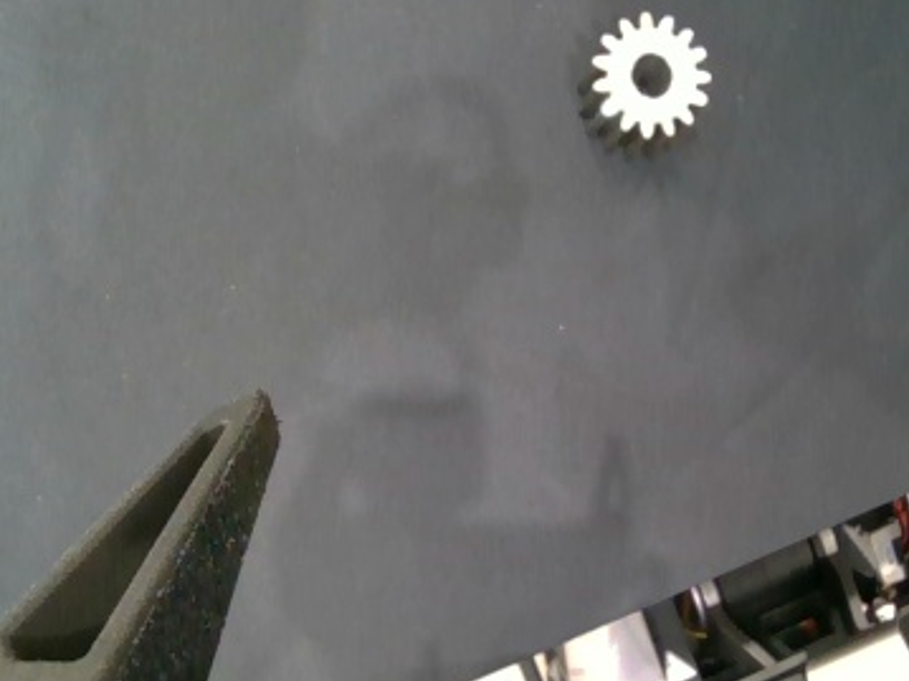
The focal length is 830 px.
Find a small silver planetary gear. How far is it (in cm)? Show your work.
Position in the image: (641, 94)
Edges: (597, 71), (703, 92)
Size in pixels = sqrt((703 - 597)^2 + (92 - 71)^2) = 108 px
Physical size ≈ 3.9 cm
Distance = focal length * physical size / size in pixels = 830 * 3.9 / 108 = 30.0 cm
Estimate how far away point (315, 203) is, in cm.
29.6
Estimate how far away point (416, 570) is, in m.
0.316
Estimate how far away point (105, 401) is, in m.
0.291
